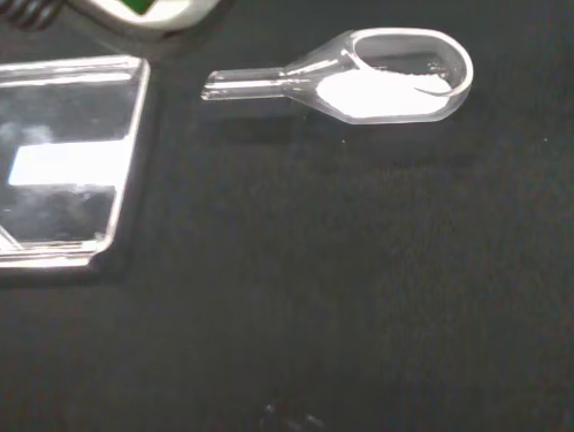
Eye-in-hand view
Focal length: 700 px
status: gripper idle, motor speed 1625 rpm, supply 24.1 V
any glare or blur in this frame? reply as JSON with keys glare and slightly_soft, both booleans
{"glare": true, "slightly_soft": true}
Give the 3D distance separating the weighing funnel seen at (x=383, y=77) and the surface at (x=235, y=172).
Somewhere around 6.8 cm.
How far does the surface at (x=219, y=191) sit from the surface at (x=431, y=201)?
About 8.2 cm, straight-line.
What's the distance to the weighing funnel seen at (x=383, y=77) from the camera position?
Depth: 26.9 cm.
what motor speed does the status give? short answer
1625 rpm
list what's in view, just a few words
clear funnel with white powder, clear plastic cover or tray, partial white object, dark coiled cable, black surface
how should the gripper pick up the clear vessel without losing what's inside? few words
grip gently, keep it level
